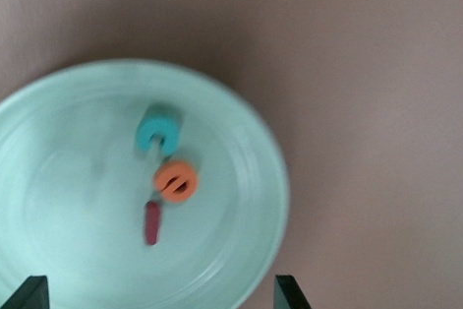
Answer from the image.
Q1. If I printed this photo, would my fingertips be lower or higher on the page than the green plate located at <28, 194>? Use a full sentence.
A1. In the photo, the fingertips appear lower than the green plate located at <28, 194>.

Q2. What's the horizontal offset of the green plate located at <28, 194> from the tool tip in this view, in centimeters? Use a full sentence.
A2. The lateral move that lines the hand up with the green plate located at <28, 194> is 8.2 centimeters left.

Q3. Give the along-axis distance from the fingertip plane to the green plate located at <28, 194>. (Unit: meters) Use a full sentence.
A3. Along where the gripper points, the separation between its tips and the green plate located at <28, 194> is 0.059 meters.

